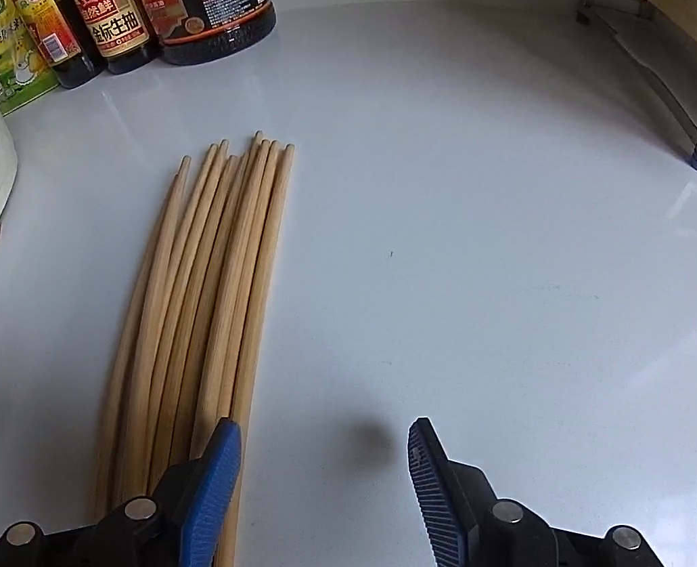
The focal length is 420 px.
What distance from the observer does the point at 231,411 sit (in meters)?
0.135

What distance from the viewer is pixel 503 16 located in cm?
29.8

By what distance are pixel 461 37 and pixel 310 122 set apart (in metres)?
0.155

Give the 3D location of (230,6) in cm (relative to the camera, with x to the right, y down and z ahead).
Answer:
(-8.4, -21.4, 25.6)

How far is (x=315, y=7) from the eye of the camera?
1.082ft

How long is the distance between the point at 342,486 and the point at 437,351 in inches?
2.26

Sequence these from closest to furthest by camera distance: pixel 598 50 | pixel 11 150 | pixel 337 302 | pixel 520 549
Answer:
pixel 520 549 → pixel 337 302 → pixel 11 150 → pixel 598 50

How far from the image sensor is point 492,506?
75 millimetres

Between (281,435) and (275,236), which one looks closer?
(281,435)

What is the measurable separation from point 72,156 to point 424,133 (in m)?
0.245

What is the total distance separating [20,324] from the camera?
0.566 ft

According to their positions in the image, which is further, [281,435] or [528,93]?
[528,93]

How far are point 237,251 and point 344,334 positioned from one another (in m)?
0.055

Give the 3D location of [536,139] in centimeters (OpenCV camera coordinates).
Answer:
(10.2, -8.0, 20.2)

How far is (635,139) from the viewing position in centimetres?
20.2

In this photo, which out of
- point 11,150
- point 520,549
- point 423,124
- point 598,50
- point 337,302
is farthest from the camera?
point 598,50

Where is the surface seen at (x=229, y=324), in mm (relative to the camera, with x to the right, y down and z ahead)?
(-44, 15, 149)

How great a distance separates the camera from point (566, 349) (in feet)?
0.460

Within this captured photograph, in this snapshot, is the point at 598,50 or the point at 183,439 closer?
the point at 183,439

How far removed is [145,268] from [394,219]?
0.372 feet

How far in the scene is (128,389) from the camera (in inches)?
5.75

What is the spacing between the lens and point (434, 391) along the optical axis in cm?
13.7

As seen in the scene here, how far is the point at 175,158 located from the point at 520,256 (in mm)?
192
